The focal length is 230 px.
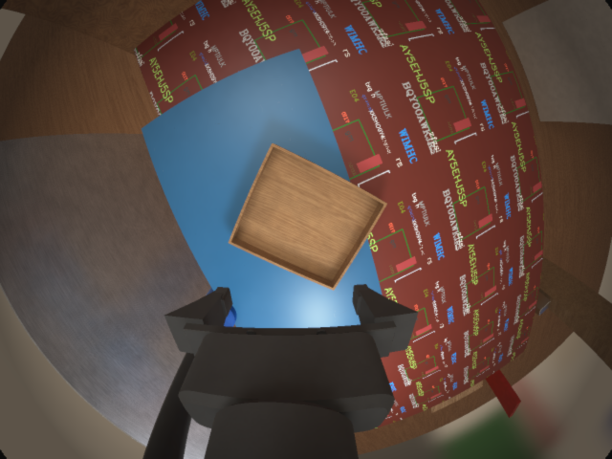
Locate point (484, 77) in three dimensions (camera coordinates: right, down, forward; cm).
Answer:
(38.1, -32.4, 32.2)

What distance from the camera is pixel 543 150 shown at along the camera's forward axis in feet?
3.809

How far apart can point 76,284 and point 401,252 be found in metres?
0.720

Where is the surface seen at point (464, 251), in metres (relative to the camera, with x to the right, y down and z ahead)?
(0.359, 0.051, 0.447)

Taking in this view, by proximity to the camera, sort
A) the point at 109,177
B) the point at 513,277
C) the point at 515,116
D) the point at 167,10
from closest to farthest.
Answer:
the point at 167,10 < the point at 515,116 < the point at 513,277 < the point at 109,177

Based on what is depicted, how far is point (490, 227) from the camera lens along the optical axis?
42.8 cm

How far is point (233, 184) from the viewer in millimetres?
400

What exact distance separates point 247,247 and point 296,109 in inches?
10.18

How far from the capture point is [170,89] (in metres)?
0.341

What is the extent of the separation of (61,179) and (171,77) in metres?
0.405

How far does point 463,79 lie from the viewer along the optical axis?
12.97 inches

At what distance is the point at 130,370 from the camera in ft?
1.217

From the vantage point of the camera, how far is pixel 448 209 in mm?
417

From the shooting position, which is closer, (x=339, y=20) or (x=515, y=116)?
(x=339, y=20)

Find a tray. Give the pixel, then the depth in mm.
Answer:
[305, 218], 418 mm

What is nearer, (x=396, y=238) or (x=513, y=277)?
(x=396, y=238)

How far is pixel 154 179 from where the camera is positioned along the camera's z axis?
0.775m

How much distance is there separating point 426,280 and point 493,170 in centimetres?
29.4
